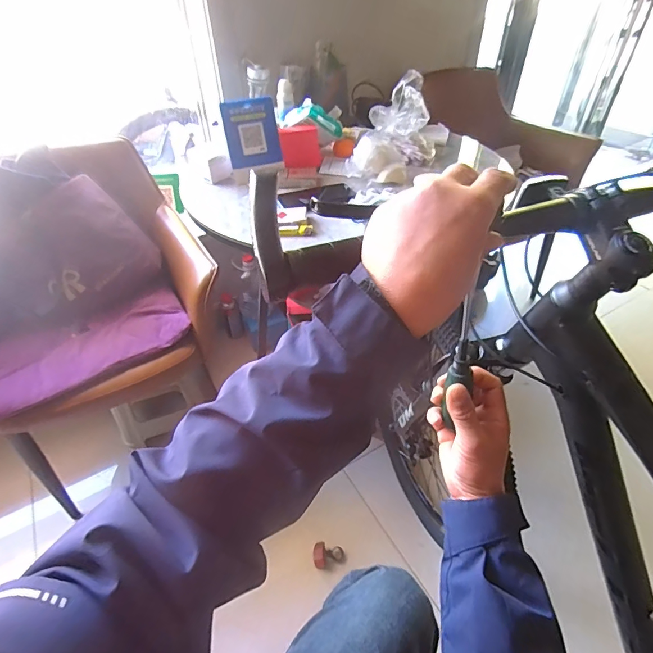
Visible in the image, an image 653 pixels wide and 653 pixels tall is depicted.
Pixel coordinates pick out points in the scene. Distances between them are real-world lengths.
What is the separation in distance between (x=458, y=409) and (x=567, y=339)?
0.145 meters

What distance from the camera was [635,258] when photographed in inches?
14.24

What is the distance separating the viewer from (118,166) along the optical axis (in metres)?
0.988

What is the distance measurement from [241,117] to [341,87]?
16.76 inches

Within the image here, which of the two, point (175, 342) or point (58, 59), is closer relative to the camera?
point (175, 342)

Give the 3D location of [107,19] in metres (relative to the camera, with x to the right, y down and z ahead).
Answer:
(-0.586, -0.820, 1.092)

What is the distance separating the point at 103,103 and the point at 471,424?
1.393 metres

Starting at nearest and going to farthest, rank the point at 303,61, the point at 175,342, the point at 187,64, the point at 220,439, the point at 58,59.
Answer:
the point at 220,439 < the point at 175,342 < the point at 58,59 < the point at 303,61 < the point at 187,64

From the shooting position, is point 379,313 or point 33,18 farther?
point 33,18

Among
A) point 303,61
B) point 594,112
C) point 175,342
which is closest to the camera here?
point 175,342

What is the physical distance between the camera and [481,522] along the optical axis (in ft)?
1.345

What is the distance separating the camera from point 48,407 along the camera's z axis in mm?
808

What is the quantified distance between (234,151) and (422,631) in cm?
90.7

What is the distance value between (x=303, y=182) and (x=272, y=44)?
53.9cm

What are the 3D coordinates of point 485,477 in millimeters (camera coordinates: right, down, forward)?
(165, 157, 425)

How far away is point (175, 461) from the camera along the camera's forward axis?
0.297 metres

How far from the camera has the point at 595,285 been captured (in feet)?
1.311

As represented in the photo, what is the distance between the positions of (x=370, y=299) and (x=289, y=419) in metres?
0.096

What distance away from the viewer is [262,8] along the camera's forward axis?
107.2cm

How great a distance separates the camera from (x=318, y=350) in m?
0.274

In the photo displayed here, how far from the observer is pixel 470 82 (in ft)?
4.772

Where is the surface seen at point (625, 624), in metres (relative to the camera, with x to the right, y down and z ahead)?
(0.399, 0.398, 0.546)

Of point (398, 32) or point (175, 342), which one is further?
point (398, 32)
